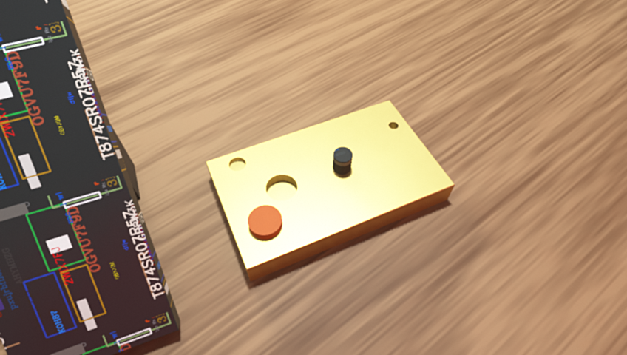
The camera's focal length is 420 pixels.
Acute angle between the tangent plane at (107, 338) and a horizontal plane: 43 degrees
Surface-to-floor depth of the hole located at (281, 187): 0.01 metres
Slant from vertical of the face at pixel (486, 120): 90 degrees
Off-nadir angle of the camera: 35 degrees
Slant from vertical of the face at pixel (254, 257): 90 degrees
